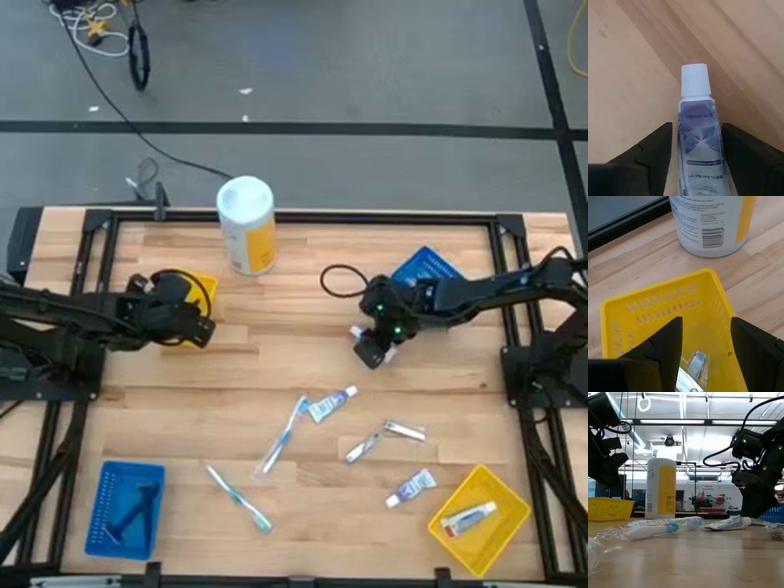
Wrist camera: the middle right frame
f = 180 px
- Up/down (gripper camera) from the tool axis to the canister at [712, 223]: up
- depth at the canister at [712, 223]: 0.191 m
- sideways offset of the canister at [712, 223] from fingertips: right: 0.012 m
